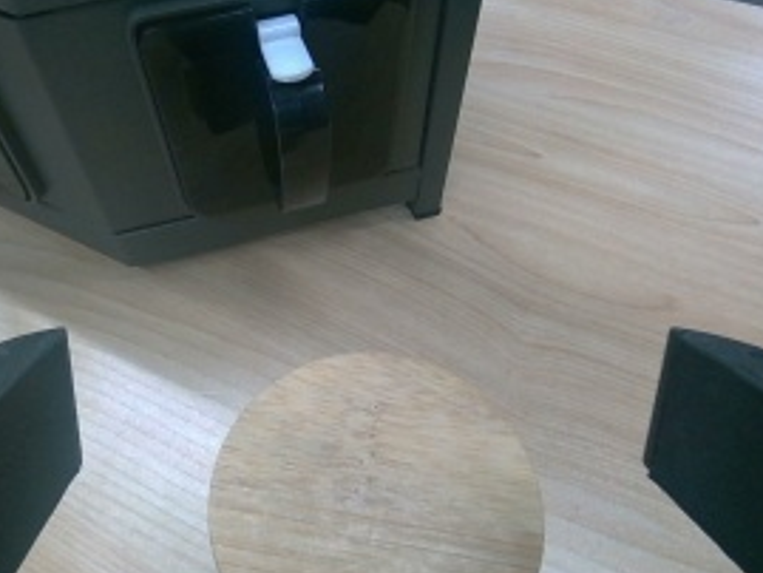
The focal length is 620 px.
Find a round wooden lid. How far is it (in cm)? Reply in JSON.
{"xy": [375, 506], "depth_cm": 11.7}
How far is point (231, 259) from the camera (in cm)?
25.4
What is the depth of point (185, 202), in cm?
21.5
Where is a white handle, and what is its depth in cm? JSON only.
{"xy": [282, 46], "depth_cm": 16.6}
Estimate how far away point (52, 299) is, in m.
0.246
